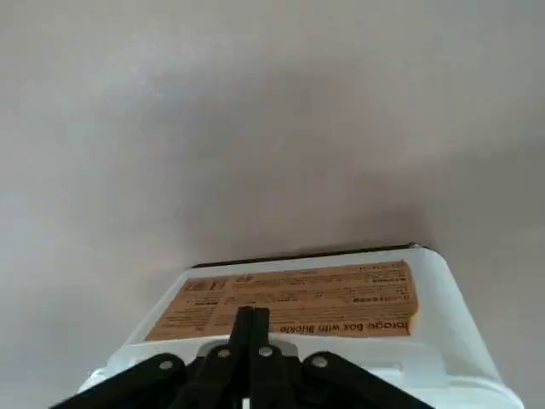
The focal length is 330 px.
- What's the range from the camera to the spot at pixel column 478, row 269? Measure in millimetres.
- ~217 mm
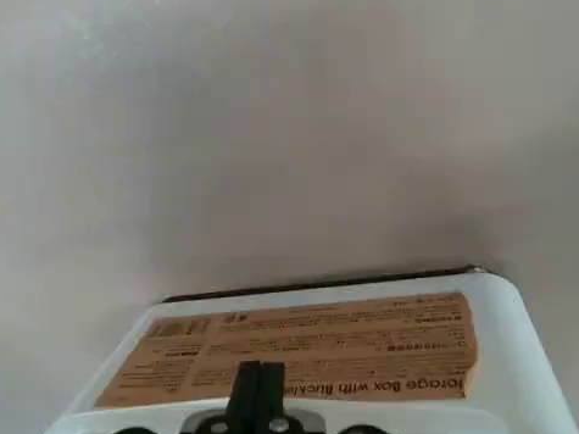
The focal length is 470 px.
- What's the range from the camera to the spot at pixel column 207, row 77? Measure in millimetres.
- ~203 mm
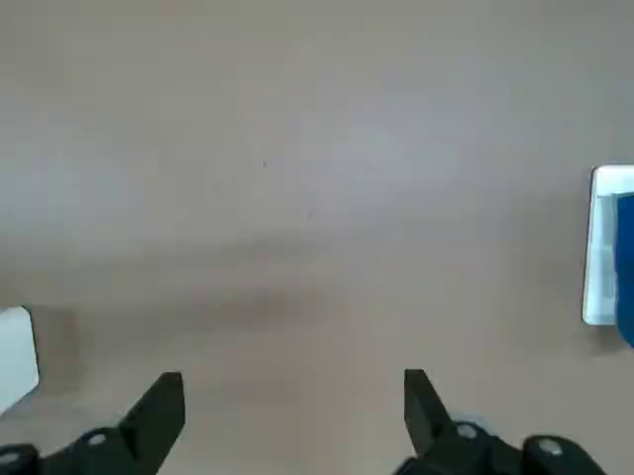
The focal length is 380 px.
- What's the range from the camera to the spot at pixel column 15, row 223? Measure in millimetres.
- ~576 mm
